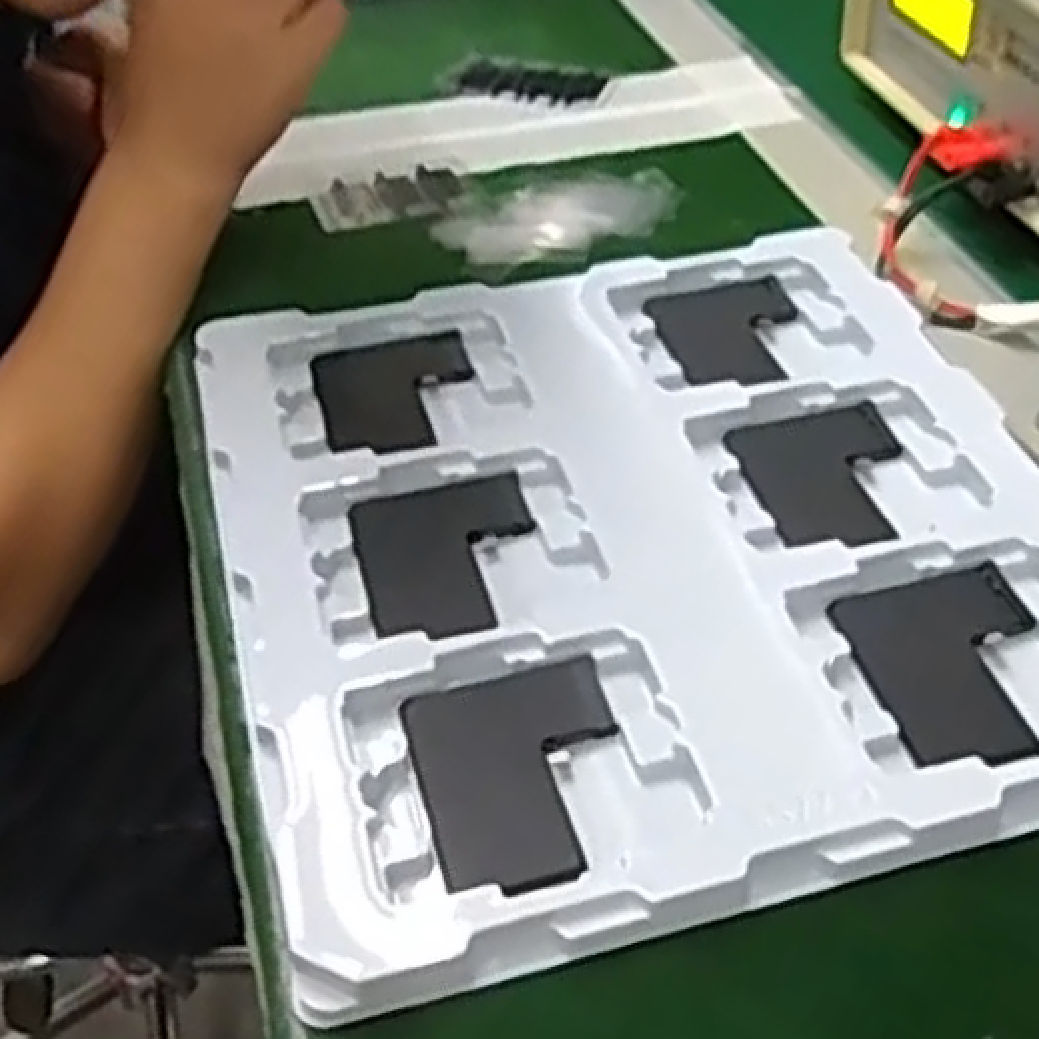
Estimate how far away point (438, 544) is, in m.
0.453
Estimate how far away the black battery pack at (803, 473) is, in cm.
49.1
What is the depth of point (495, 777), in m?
0.384
